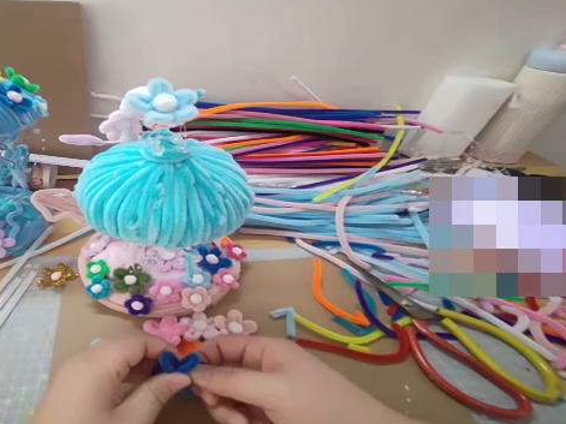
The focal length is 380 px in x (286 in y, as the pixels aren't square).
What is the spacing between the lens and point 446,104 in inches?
24.81

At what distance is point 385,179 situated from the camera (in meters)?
0.524

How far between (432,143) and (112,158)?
0.507m

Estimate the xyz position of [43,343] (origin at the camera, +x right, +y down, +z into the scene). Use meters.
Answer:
(-0.200, 0.152, 0.292)

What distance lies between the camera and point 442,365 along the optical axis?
0.375 meters

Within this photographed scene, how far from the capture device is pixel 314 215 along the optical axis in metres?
0.477

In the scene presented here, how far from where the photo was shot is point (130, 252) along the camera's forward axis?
1.147ft

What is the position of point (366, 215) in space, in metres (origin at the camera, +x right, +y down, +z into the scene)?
(0.081, 0.004, 0.477)

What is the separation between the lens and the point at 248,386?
241 millimetres

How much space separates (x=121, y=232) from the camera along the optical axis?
19.4 cm

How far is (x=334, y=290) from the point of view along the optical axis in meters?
0.410

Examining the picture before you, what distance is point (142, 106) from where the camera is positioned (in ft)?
0.575

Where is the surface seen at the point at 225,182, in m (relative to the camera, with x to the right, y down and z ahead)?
(-0.033, -0.022, 0.219)
